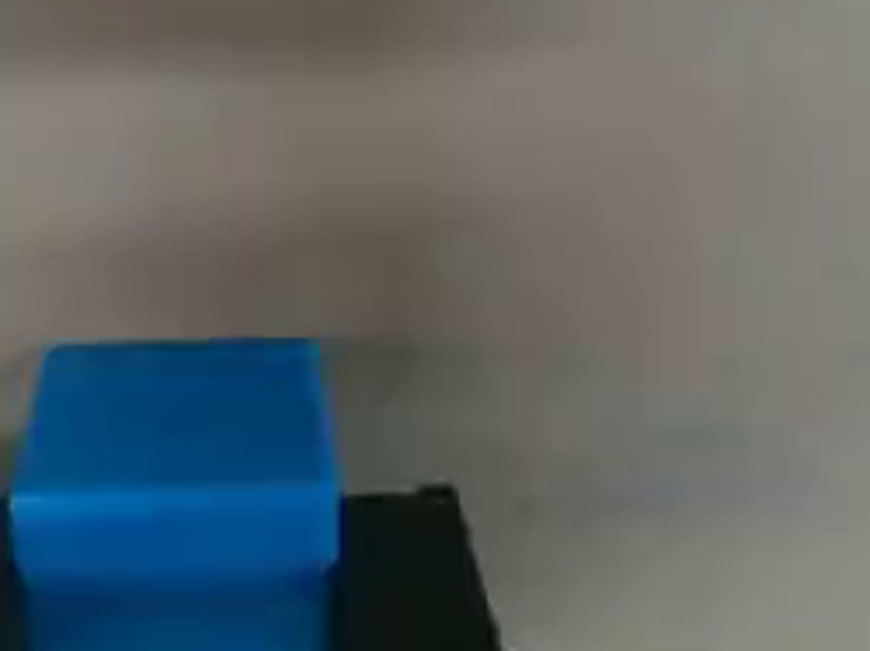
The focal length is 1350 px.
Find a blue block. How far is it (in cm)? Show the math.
Location: (175, 506)
Edge pixels: (15, 550), (335, 550)
Apparent span = 335 - 15 = 320 px
True span ~ 3.0 cm
Depth = focal length * true span / apparent span = 1350 * 3.0 / 320 = 12.7 cm
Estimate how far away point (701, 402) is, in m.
0.18
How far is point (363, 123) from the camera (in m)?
0.17
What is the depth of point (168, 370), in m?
0.15
